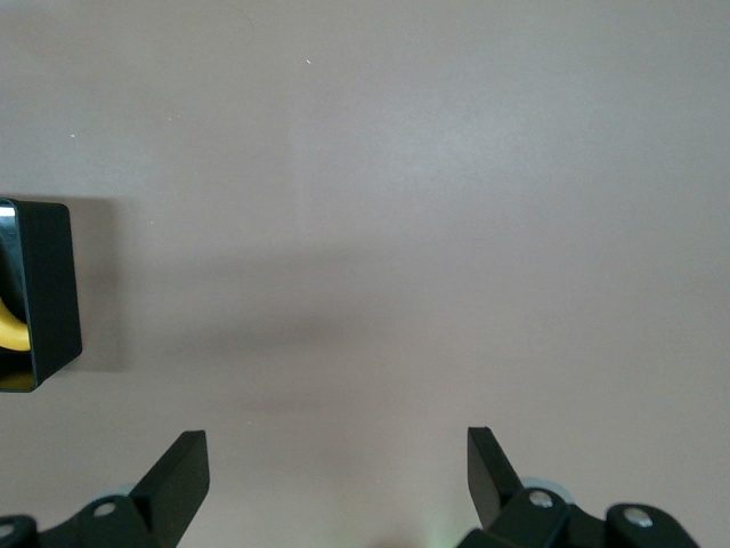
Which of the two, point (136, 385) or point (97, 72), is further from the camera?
point (136, 385)

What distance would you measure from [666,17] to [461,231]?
0.357m

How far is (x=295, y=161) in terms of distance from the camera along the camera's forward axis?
1.919 ft

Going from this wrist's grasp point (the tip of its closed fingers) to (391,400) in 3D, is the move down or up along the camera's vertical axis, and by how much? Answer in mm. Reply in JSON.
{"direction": "down", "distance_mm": 122}

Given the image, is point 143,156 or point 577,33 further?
point 143,156

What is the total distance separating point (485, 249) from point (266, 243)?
299 mm

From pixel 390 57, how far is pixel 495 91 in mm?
141

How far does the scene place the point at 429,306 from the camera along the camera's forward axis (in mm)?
616

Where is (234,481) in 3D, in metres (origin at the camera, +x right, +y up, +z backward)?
(-0.206, -0.317, -0.678)

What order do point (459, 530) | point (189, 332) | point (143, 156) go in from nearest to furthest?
point (143, 156) → point (189, 332) → point (459, 530)

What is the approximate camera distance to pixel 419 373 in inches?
25.00

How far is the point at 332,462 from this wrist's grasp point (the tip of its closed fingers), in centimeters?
55.1

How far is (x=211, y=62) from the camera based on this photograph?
0.564 m

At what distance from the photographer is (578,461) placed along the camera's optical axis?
65.4 cm

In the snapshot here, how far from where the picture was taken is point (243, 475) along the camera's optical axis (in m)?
0.675

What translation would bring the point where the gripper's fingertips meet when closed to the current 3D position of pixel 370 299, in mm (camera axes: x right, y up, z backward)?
(14, 26, -453)

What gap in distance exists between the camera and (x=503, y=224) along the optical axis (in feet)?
1.942

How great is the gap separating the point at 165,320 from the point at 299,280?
20.4cm

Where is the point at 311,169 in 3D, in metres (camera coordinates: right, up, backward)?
(-0.074, 0.141, -0.586)

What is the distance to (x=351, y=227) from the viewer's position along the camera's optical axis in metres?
0.599

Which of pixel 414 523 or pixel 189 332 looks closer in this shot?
pixel 189 332

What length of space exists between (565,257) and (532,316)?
0.304 feet

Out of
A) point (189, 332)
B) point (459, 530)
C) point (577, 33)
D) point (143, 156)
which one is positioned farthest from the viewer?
point (459, 530)

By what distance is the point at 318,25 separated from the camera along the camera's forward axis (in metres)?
0.552

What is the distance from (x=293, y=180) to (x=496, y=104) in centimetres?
28.1

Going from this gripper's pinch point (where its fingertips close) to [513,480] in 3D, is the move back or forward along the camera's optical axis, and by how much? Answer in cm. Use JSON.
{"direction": "back", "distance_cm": 5.0}

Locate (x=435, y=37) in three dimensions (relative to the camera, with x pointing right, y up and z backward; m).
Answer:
(0.084, 0.300, -0.551)
